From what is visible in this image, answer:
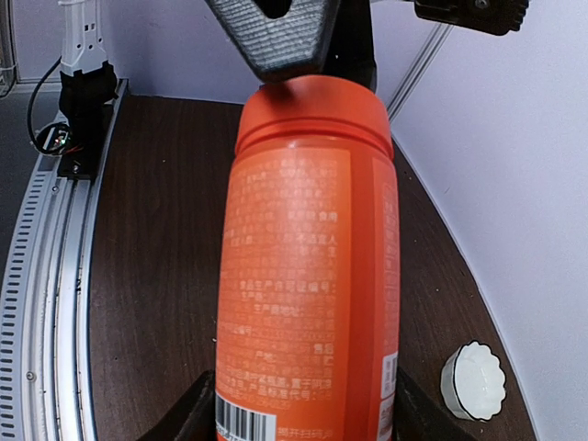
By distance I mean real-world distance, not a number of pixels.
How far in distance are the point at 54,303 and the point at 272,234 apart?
0.380m

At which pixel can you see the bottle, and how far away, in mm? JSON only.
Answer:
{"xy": [308, 266], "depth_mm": 66}

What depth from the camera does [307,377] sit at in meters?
0.060

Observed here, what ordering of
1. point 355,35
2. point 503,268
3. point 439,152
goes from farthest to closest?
point 439,152 > point 503,268 > point 355,35

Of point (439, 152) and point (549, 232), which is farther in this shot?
point (439, 152)

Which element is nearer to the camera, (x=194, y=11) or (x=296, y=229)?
(x=296, y=229)

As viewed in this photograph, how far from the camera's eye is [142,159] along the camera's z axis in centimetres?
47.8

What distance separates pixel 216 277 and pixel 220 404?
1.150 feet

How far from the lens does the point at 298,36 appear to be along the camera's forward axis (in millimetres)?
63

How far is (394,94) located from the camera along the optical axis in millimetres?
842

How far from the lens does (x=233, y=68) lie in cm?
66.3

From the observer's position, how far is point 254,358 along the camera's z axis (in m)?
0.064

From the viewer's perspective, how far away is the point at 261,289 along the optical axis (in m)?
0.067

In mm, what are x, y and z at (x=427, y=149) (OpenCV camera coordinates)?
(341, -182, 761)

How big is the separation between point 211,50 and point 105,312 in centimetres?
56.7

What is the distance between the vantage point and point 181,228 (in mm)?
430

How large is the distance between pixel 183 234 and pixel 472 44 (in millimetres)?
767

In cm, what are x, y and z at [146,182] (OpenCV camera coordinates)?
(-24.1, -5.7, 45.4)
